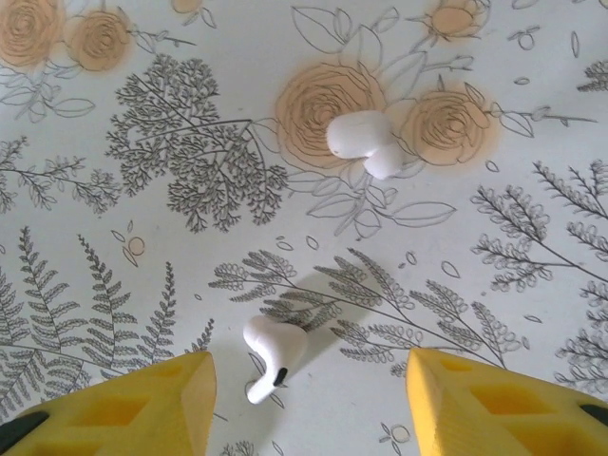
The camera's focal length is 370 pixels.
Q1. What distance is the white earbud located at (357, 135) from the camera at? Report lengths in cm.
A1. about 12.0cm

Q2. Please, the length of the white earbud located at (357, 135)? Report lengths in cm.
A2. about 2.7cm

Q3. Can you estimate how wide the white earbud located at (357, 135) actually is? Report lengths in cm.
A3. about 1.6cm

